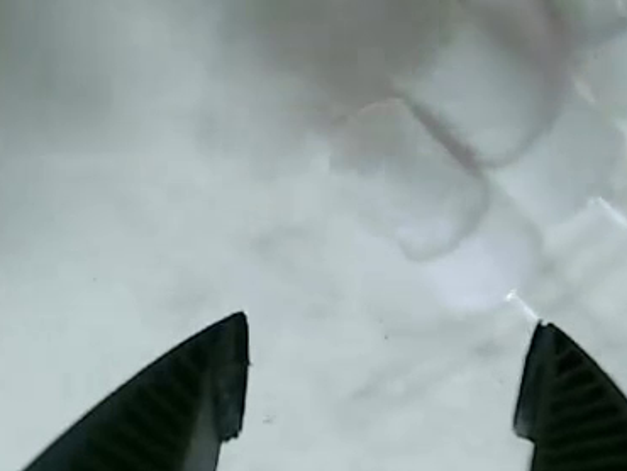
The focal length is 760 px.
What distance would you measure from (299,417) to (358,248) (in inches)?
1.81

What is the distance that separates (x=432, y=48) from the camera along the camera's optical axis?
0.511 ft

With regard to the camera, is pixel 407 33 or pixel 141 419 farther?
pixel 407 33

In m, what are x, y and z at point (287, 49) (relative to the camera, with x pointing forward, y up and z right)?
(0.151, 0.036, -0.005)

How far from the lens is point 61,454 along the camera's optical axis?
0.324 feet

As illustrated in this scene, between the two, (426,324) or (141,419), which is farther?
(426,324)

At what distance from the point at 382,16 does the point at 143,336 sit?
0.085 metres

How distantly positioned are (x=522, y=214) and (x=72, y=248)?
0.324 feet

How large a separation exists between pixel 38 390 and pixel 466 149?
0.352 ft

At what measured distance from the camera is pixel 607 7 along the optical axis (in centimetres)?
16.1

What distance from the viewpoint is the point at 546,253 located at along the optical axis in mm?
180

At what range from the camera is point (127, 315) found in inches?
6.53

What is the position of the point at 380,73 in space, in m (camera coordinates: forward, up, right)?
(0.156, 0.033, 0.014)

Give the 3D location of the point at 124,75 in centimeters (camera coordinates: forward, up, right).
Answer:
(14.9, 3.1, -3.6)

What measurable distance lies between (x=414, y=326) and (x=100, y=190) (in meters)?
0.077

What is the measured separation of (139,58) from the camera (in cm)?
14.8

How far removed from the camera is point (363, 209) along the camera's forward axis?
0.167m

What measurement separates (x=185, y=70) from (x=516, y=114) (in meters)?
0.070

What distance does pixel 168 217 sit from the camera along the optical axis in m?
0.158

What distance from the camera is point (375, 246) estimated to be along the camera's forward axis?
169 millimetres
